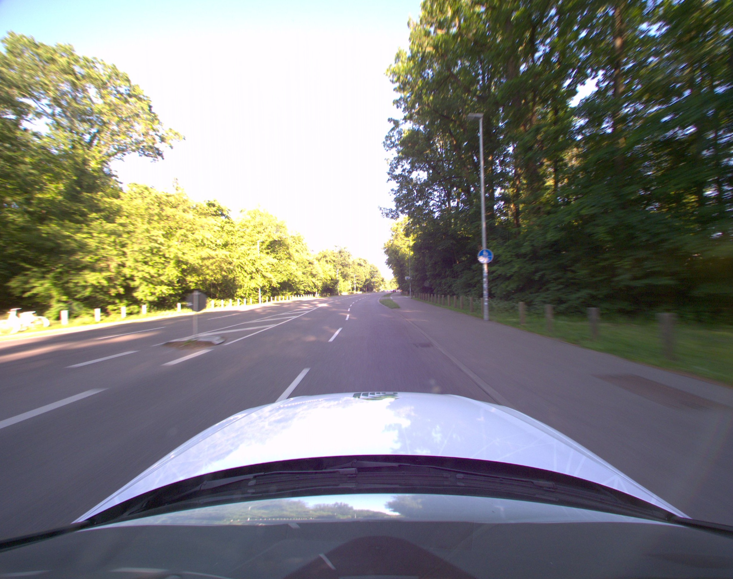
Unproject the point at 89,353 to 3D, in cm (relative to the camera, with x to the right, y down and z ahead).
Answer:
(-718, 165, 698)

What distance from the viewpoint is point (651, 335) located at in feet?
22.7

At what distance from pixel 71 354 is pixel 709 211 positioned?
17515 mm

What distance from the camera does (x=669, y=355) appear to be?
15.9ft

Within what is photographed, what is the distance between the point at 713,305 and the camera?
797 centimetres

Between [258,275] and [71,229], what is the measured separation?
19439 mm

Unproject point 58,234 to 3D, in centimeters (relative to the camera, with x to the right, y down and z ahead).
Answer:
(-1879, -319, 1647)

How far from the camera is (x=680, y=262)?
26.8 ft

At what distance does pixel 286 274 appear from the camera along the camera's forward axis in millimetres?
42181

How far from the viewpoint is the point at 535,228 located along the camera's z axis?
524 inches

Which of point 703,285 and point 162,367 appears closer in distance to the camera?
point 162,367

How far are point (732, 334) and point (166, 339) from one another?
1559cm

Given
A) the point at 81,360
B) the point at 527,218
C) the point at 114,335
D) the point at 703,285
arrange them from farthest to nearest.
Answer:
the point at 527,218 > the point at 114,335 > the point at 703,285 > the point at 81,360

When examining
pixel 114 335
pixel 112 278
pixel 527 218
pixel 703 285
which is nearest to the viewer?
pixel 703 285

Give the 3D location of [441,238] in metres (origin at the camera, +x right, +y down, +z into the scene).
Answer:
(7.08, -4.98, 27.80)

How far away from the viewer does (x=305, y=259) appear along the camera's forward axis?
197ft

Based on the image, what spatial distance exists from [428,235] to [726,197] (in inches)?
701

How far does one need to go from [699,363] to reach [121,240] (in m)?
30.6

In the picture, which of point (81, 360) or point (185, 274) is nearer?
point (81, 360)

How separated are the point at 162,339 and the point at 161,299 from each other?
18.2 metres

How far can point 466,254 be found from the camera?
27840 mm

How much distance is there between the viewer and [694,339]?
20.4ft

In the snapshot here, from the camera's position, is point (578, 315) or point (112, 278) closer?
point (578, 315)
